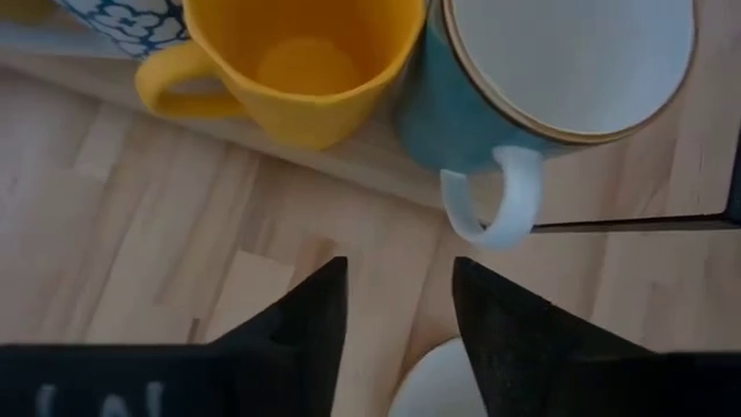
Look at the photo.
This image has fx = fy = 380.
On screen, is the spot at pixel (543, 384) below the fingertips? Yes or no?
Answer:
yes
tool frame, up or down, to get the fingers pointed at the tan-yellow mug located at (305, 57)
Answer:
up
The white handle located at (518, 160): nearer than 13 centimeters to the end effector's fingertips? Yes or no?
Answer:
yes
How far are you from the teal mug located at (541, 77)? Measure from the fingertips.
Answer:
about 8 centimeters
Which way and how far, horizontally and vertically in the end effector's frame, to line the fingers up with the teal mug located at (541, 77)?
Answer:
5 centimeters to the right; 6 centimeters up
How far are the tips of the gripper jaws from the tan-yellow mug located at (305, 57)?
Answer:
about 16 centimeters
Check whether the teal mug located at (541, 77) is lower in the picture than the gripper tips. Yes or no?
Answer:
no
